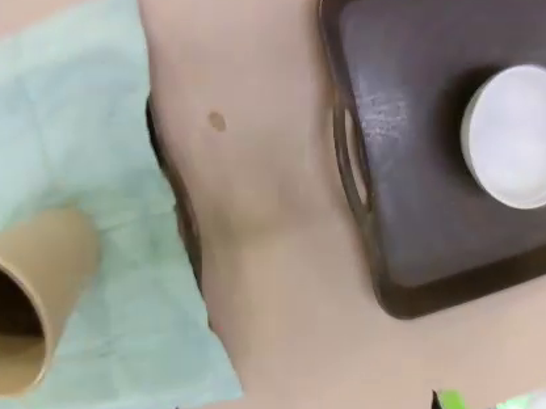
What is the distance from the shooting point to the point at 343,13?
14.19 inches

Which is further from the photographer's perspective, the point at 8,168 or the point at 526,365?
the point at 526,365

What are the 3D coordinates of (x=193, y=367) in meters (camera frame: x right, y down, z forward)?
(-0.070, 0.140, 0.391)

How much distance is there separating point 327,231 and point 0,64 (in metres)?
0.30

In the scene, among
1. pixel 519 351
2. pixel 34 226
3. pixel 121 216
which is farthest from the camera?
pixel 519 351

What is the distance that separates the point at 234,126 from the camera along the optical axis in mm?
368

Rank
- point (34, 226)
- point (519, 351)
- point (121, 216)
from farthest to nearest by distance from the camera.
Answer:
point (519, 351)
point (121, 216)
point (34, 226)

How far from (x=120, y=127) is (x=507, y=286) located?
1.215ft

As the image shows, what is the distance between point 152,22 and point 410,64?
0.21m

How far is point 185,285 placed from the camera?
369 millimetres

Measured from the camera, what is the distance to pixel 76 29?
0.31 metres

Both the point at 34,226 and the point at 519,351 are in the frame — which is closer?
the point at 34,226

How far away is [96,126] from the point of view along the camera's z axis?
328 millimetres

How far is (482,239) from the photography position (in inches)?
16.92

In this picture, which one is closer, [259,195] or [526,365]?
[259,195]

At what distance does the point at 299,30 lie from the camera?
36.0cm

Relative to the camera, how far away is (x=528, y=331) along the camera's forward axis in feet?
1.58

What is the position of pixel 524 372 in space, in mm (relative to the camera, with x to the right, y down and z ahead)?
(304, 200, 494)

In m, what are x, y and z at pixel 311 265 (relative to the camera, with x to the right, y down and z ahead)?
(0.034, 0.053, 0.409)

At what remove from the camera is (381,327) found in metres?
0.44

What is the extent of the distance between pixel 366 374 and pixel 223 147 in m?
0.27

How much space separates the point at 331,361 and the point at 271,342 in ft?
0.22

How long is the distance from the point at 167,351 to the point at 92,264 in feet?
0.35
